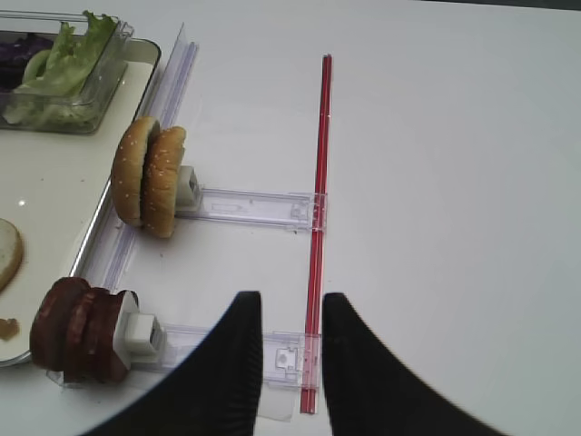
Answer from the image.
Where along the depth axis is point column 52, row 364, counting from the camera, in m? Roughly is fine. About 0.27 m.
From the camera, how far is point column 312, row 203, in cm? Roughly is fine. About 40 cm.
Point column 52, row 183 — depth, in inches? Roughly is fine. About 16 in.
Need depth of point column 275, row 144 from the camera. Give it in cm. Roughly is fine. About 44 cm.
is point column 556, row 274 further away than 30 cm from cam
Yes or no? Yes.
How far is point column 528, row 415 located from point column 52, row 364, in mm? About 311 mm.
